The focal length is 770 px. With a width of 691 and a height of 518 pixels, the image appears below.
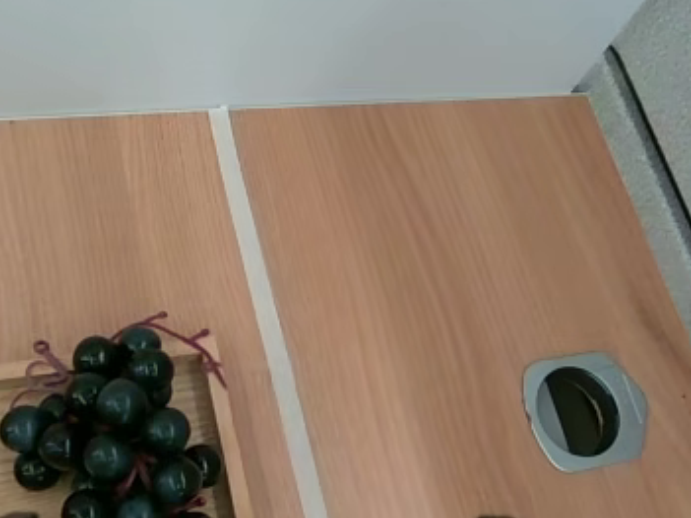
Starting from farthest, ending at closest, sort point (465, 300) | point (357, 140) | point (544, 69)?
1. point (544, 69)
2. point (357, 140)
3. point (465, 300)

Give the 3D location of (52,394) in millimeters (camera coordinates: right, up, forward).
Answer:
(-135, -63, 346)

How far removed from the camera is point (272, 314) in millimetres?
423

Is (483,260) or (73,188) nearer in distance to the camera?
(73,188)

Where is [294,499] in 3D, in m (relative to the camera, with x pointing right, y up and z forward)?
(-0.026, -0.122, 0.378)

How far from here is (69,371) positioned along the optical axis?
35.1 centimetres

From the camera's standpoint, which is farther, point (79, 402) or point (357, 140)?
point (357, 140)

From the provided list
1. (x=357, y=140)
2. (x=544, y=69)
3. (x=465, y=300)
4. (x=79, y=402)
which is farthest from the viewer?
(x=544, y=69)

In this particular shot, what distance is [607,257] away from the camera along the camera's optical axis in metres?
0.504

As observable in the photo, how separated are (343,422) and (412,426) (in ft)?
0.128

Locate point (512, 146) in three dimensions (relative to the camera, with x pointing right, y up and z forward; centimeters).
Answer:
(11.3, 7.5, 52.6)

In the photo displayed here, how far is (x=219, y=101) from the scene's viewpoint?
47.2 cm

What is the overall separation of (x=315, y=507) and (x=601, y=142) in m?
0.333

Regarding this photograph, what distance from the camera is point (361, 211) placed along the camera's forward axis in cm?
46.9

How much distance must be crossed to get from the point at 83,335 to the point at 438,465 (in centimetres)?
19.9

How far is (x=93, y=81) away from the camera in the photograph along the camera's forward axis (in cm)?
42.9

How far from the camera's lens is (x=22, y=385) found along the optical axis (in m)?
0.357

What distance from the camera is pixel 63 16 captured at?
383mm

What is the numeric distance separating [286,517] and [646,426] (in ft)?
0.751

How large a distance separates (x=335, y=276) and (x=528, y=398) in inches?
5.24

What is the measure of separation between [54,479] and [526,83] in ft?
1.296

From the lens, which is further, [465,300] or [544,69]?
[544,69]

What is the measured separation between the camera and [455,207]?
0.490 metres
